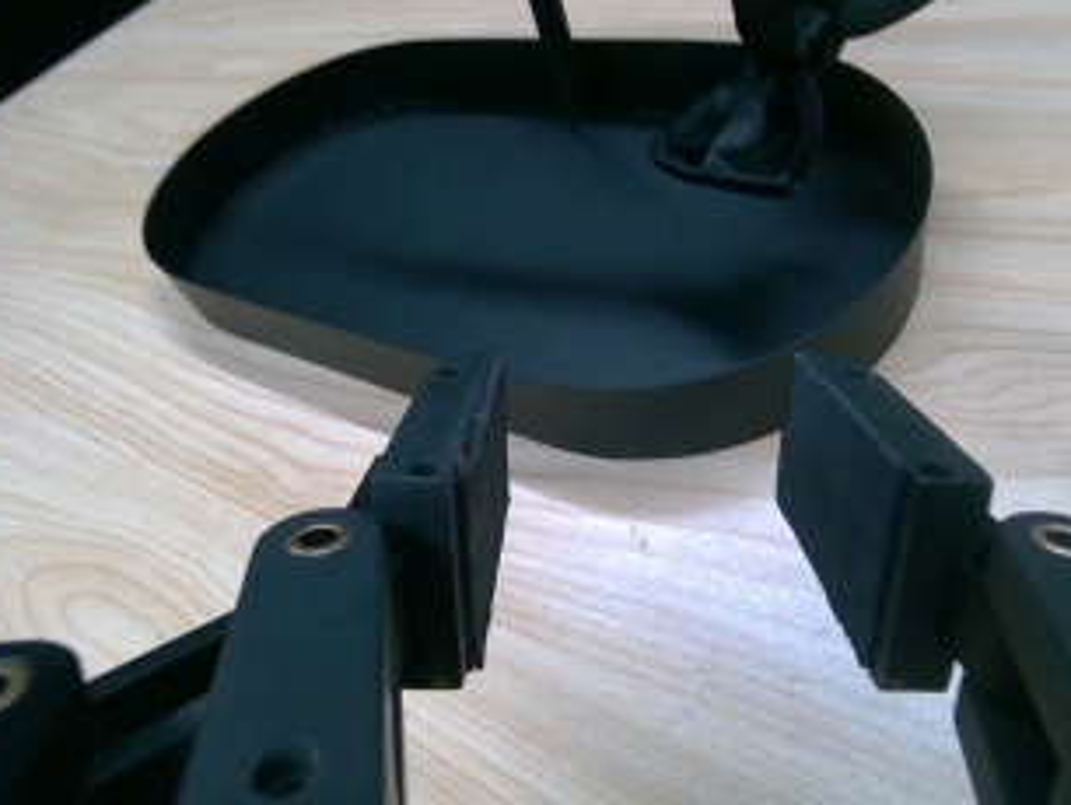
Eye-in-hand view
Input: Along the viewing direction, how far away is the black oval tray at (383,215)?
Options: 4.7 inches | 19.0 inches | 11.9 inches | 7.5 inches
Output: 11.9 inches
